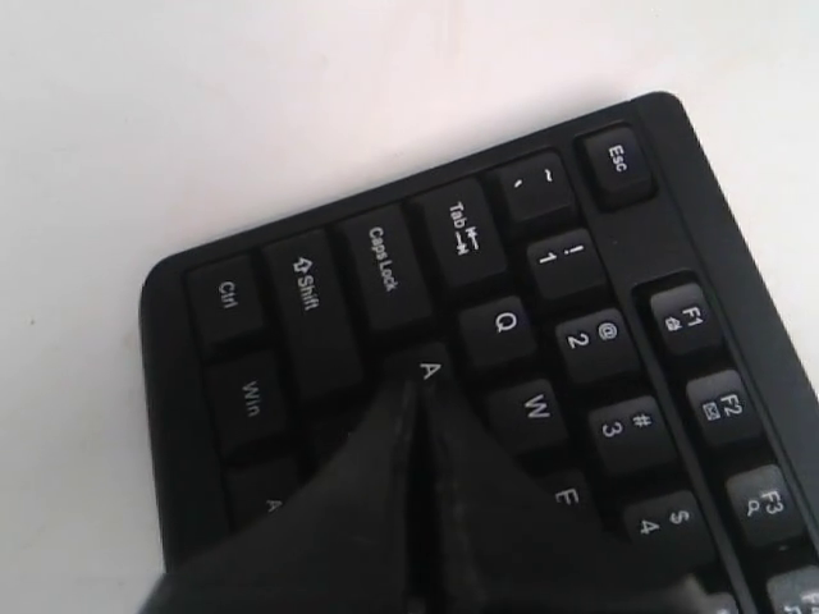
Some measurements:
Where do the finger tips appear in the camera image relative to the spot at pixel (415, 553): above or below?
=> Above
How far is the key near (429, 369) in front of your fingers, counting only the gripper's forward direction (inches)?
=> About 0.8 inches
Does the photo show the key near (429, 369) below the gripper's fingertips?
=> No
